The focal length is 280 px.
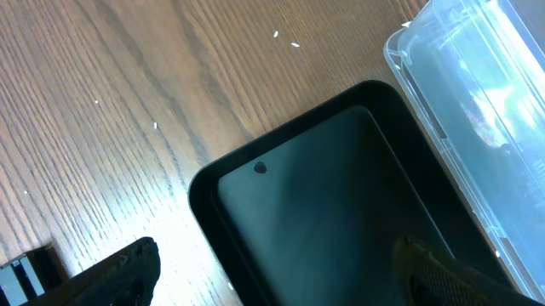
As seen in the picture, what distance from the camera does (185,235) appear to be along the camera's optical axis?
0.246 metres

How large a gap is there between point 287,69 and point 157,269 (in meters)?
0.215

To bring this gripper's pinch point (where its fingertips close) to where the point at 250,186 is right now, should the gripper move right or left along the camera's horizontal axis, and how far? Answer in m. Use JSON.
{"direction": "left", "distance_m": 0.020}

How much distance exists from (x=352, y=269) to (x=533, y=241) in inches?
6.95

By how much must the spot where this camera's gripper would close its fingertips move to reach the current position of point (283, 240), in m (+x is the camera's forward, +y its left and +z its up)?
(0.153, -0.009, -0.044)

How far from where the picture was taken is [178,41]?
262 mm

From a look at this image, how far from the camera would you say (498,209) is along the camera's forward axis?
26.1 centimetres

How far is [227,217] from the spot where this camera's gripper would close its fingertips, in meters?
0.159

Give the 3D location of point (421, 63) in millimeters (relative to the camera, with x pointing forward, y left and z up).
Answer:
(270, -145, 89)

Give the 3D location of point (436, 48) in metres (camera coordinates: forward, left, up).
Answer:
(0.272, -0.161, 0.105)

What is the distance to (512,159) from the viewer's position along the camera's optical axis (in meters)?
0.266

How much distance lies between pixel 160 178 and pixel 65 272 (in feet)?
0.368

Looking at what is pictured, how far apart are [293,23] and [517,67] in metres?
0.228

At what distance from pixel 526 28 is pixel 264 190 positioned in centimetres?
31.0

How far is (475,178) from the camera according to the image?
26.3 cm

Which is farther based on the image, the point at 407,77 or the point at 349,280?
the point at 407,77

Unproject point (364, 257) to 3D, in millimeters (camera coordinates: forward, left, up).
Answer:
(251, -81, -94)

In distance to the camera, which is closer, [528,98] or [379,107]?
[379,107]

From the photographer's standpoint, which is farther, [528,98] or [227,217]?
[528,98]

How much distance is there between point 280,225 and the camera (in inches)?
9.81

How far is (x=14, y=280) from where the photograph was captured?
216 mm

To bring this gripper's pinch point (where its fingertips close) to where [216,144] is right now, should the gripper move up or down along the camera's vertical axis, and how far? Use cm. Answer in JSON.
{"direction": "up", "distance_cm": 4.3}

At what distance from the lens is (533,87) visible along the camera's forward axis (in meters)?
0.273

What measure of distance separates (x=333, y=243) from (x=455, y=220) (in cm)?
10.9

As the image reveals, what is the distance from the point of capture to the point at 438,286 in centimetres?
6.6
